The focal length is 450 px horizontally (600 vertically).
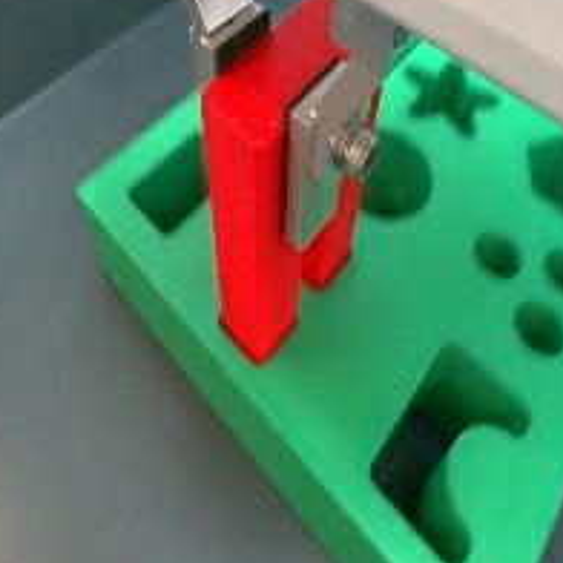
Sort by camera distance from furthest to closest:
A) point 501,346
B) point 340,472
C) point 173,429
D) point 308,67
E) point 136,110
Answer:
point 136,110, point 173,429, point 501,346, point 340,472, point 308,67

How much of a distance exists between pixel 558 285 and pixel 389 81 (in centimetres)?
12.5

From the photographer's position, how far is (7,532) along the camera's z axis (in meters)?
0.194

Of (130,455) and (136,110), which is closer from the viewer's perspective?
(130,455)

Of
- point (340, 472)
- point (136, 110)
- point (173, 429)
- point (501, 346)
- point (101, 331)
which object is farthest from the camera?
point (136, 110)

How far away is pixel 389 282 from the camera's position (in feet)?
0.681

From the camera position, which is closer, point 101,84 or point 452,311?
point 452,311

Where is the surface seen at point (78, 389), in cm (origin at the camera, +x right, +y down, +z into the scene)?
(-10.6, 4.3, 22.8)

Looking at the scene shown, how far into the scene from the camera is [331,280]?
206 mm

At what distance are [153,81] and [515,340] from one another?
0.940 feet

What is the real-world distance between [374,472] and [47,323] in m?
0.186

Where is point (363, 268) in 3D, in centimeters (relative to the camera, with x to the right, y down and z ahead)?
(3.7, -0.5, 21.0)

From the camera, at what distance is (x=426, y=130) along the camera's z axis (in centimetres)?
25.6

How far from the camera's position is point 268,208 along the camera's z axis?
13.5 centimetres

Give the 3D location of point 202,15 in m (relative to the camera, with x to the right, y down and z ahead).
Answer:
(-0.022, -0.055, 0.122)

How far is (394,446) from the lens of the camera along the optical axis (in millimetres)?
224

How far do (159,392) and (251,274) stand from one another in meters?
0.104

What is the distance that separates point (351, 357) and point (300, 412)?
29mm

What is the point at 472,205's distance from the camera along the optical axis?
0.232 m

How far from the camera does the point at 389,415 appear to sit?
0.586 ft

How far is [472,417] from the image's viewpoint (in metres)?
0.211

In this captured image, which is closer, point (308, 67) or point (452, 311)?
point (308, 67)

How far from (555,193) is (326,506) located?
209 mm
